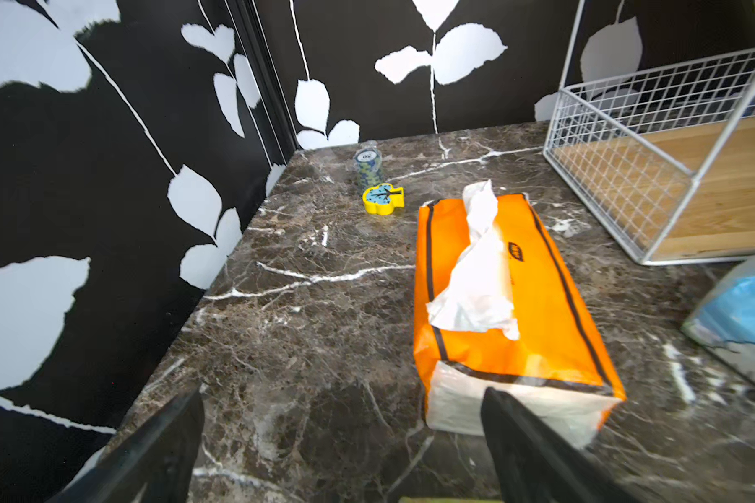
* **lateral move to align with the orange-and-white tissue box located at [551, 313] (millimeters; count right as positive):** +113
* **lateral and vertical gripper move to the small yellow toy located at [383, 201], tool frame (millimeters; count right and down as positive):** (+50, +32)
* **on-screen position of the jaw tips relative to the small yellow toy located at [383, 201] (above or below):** below
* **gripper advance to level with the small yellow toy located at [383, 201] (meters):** 0.291
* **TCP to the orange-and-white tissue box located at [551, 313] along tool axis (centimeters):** 5.9
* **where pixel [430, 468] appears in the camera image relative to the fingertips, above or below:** below
